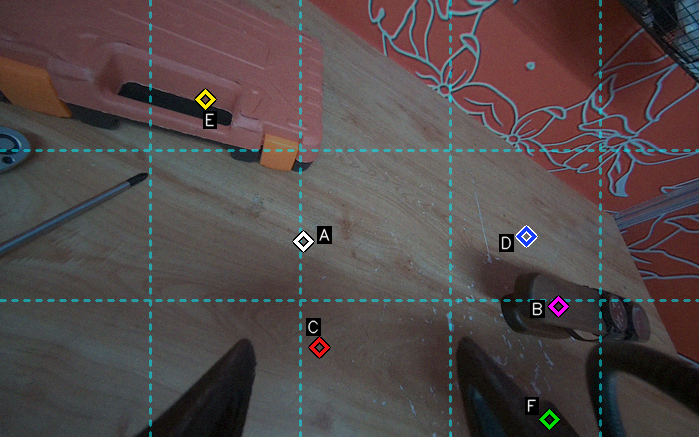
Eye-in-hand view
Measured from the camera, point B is 10 inches away.
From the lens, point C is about 8 inches away.
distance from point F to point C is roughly 7 inches
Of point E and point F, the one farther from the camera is point E.
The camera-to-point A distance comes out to 9 inches.
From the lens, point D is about 15 inches away.
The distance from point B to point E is 15 inches.
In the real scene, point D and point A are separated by 14 inches, point to point.
